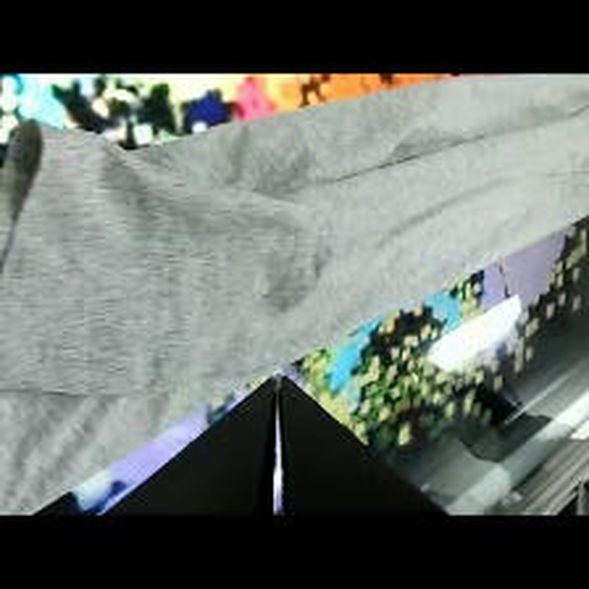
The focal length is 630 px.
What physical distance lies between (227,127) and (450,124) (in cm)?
18.2

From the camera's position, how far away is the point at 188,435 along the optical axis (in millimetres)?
369

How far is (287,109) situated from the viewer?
1.178 ft

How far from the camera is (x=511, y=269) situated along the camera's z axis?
1.779ft

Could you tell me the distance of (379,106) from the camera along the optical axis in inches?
15.37

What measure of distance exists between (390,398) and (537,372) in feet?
0.714

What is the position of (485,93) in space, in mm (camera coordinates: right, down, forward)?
(152, -152, 454)

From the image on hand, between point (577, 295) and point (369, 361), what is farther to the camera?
point (577, 295)

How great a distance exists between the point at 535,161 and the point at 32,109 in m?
0.400

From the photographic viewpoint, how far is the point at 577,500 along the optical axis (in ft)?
2.401

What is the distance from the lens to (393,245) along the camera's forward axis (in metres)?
0.432

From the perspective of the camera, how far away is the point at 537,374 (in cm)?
62.0

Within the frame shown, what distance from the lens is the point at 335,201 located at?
375 mm

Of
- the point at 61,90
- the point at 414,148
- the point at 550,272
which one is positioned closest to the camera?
the point at 61,90

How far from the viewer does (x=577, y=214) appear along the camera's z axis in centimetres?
58.5

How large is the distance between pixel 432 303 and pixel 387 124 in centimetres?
15.3

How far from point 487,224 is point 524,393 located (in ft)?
0.658

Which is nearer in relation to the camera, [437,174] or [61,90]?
[61,90]

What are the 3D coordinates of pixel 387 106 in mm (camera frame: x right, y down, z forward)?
(71, -124, 394)

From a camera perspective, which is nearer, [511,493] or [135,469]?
[135,469]

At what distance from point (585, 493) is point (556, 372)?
0.623ft

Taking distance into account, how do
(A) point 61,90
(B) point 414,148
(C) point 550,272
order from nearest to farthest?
1. (A) point 61,90
2. (B) point 414,148
3. (C) point 550,272

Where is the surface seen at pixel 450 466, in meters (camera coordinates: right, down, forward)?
(0.157, 0.144, 0.562)
